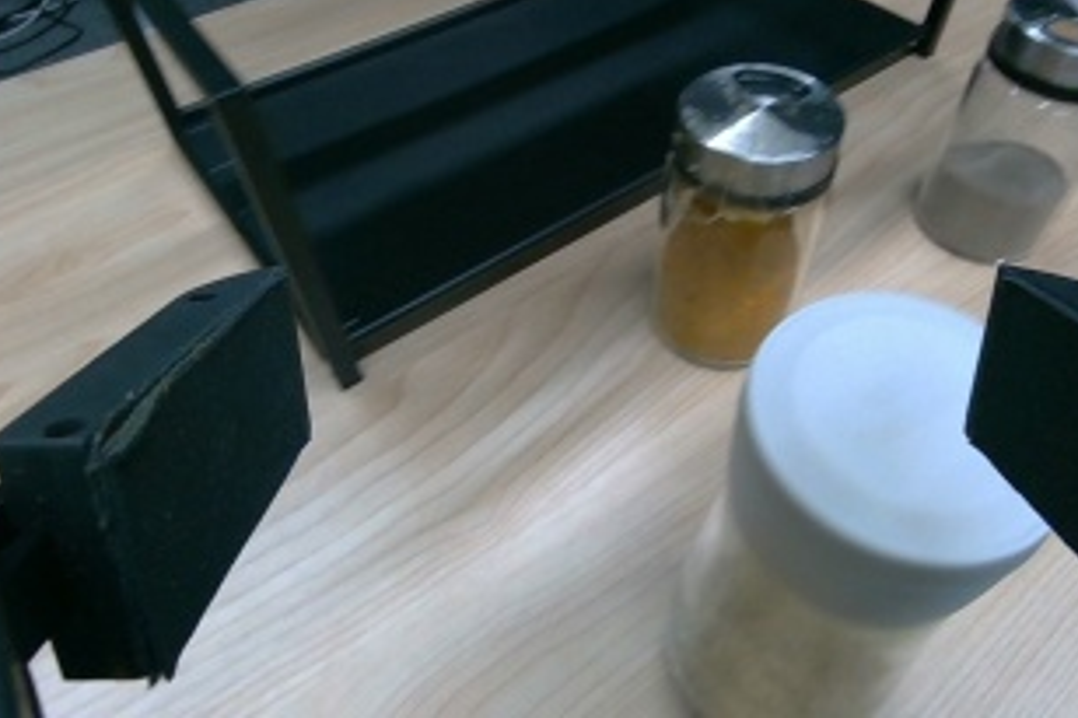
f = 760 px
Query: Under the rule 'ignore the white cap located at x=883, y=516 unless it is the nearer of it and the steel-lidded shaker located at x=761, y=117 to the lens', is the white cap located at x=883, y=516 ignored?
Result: no
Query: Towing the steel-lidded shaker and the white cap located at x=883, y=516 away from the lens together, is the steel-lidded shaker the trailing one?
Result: no
